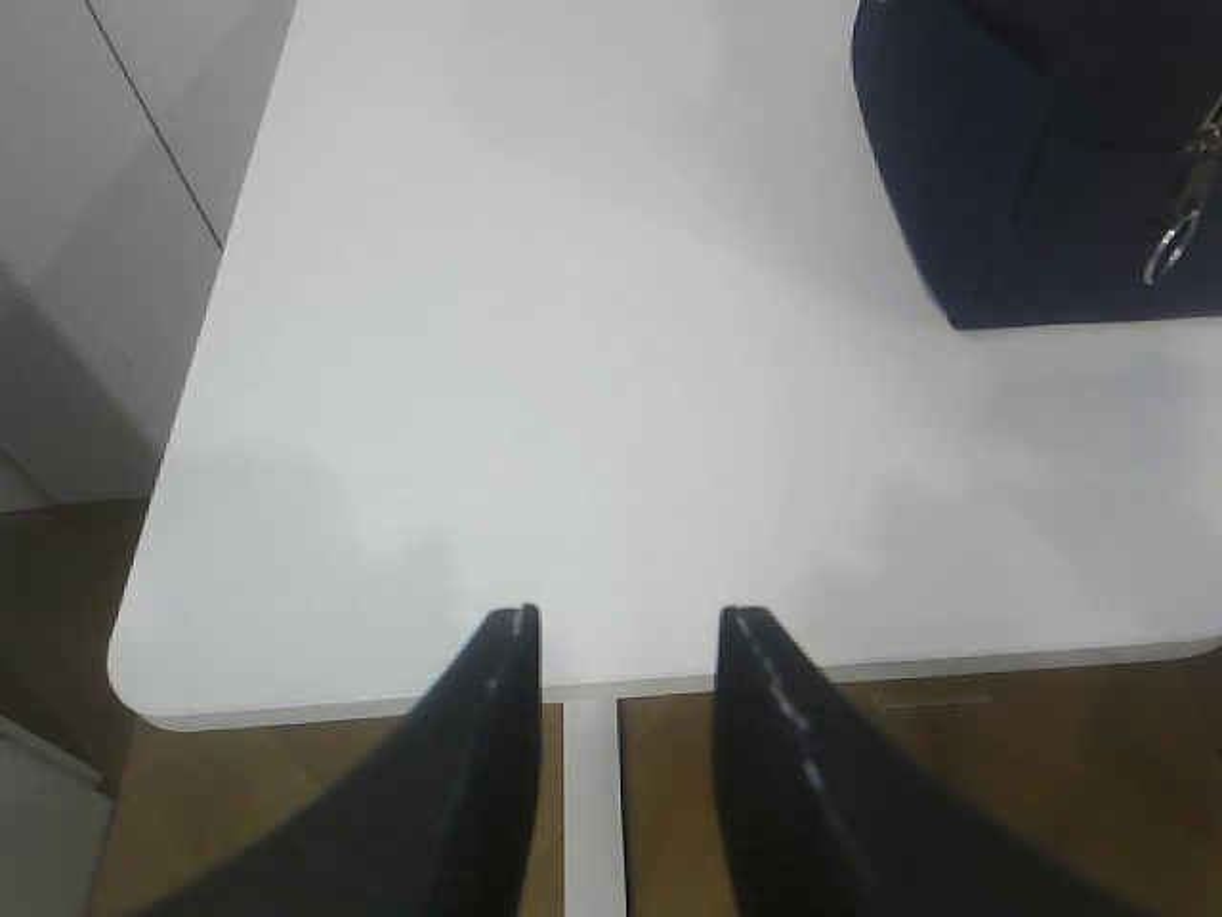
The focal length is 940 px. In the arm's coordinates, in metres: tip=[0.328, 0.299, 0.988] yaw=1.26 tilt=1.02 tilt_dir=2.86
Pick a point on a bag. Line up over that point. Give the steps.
Bag: pixel (1045, 132)
Going straight down, the gripper lands: below the picture
Gap right in the picture ≈ 0.145 m
Gap up in the picture ≈ 0.238 m
Picture right, in the arm's axes = (cos(yaw), sin(yaw)) = (cos(1.26), sin(1.26)) = (0.306, 0.952)
Picture up, in the arm's axes = (-sin(yaw), cos(yaw)) = (-0.952, 0.306)
Move = gap right * picture right + gap up * picture up = 0.145 * (0.306, 0.952) + 0.238 * (-0.952, 0.306) = (-0.182, 0.211) m
Target = tip + move = (0.328, 0.299) + (-0.182, 0.211) = (0.146, 0.510) m
Distance to move = sqrt((-0.182)^2 + 0.211^2) = 0.279 m
Lined up to begin with (within 0.02 m)? 0.279 >= 0.02, so no
